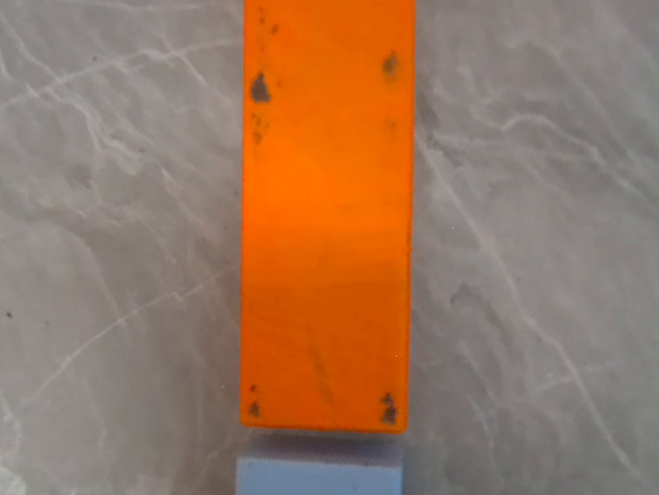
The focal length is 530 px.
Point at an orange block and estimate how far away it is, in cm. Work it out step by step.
Position in the image: (328, 98)
Edge pixels: (243, 143), (411, 145)
Size in the image = √((411 - 243)² + (145 - 143)²) = 168 px
Physical size ≈ 2.8 cm
Depth = focal length × physical size / size in the image = 530 × 2.8 / 168 = 8.8 cm
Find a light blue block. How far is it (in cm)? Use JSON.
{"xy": [317, 489], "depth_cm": 9.0}
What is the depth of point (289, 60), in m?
0.09
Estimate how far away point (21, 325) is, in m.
0.11
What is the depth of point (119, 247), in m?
0.11
